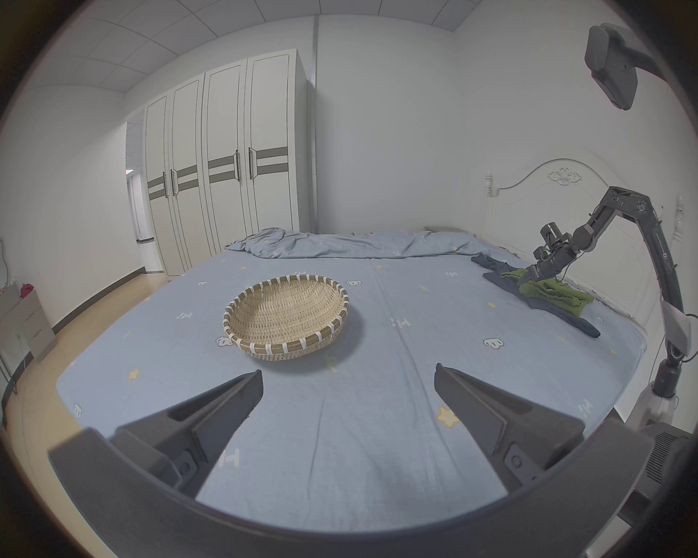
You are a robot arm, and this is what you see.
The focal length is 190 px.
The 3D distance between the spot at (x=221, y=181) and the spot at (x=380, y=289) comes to one hundred forty-seven centimetres.
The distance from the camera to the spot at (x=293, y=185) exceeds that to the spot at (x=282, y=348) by ninety-nine centimetres.
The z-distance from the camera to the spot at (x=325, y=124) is one hundred forty-five centimetres.
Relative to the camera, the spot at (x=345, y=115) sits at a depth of one hundred forty-three centimetres.
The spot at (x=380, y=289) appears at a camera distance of sixty centimetres.
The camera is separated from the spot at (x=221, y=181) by one hundred nineteen centimetres.
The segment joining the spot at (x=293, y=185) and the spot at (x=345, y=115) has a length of ninety-four centimetres.
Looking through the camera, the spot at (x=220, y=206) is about one hundred twenty-seven centimetres away.
